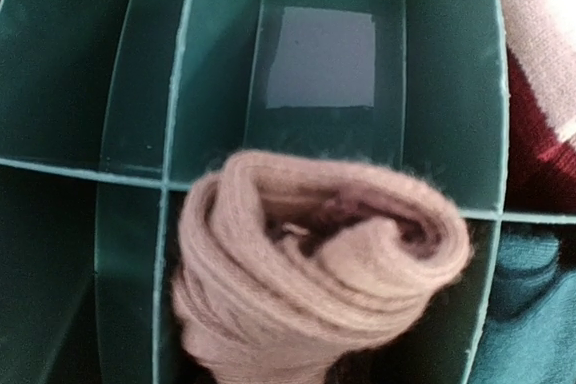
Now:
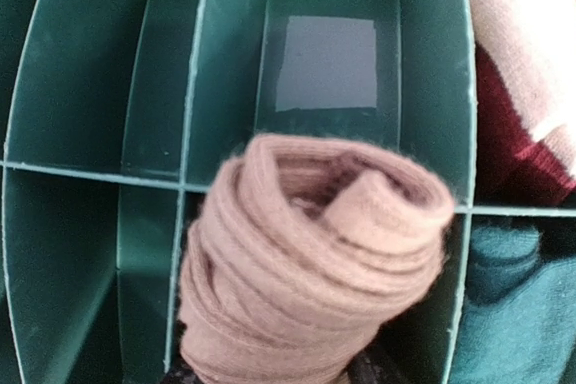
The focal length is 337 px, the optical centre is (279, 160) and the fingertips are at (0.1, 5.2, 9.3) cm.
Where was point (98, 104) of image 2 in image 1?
[76, 91]
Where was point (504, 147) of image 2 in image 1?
[526, 147]
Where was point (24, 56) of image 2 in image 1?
out of view
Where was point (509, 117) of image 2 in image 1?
[532, 114]
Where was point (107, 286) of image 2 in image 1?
[84, 291]
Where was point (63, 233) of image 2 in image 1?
[33, 234]
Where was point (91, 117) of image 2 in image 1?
[67, 105]
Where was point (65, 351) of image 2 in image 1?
[38, 363]
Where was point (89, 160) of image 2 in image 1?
[63, 153]
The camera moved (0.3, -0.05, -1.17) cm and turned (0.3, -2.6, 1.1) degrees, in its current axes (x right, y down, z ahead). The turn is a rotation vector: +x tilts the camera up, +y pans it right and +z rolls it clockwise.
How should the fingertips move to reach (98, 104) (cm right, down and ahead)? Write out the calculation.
Match in image 1: (76, 91)
Lens distortion: too large to triangulate
Depth ≈ 12.2 cm
Right of the camera ≈ -7.3 cm
Down from the camera ≈ -2.3 cm
Offset = (right, down, depth) − fingertips = (-7.3, -2.3, 12.2) − (0.1, 5.2, 9.3) = (-7.4, -7.5, 2.9) cm
Between the fingers? no
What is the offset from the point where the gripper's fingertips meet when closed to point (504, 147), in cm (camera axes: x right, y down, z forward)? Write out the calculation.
Match in image 1: (526, 147)
Lens distortion: too large to triangulate
Depth ≈ 7.7 cm
Right of the camera ≈ 6.1 cm
Down from the camera ≈ -0.4 cm
Offset = (right, down, depth) − fingertips = (6.1, -0.4, 7.7) − (0.1, 5.2, 9.3) = (6.0, -5.6, -1.6) cm
Between the fingers? no
